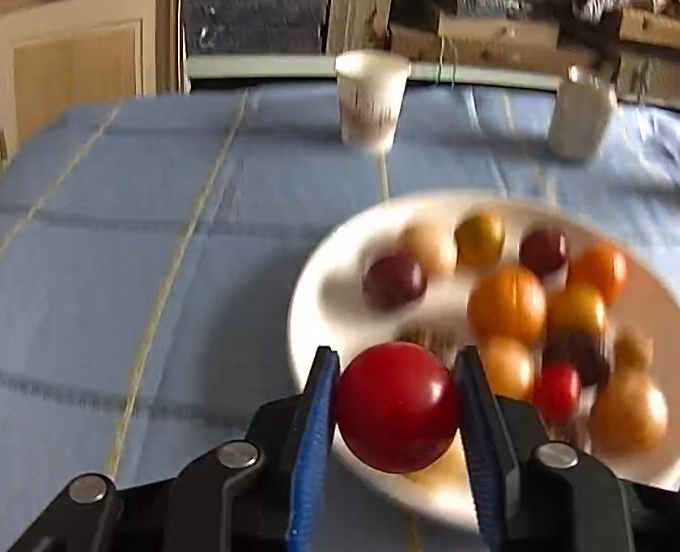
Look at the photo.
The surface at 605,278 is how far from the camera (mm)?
287
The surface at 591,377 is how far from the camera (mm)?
243
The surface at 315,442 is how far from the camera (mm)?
91
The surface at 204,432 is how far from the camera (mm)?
257
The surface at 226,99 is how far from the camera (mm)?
551
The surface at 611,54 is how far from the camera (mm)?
1152
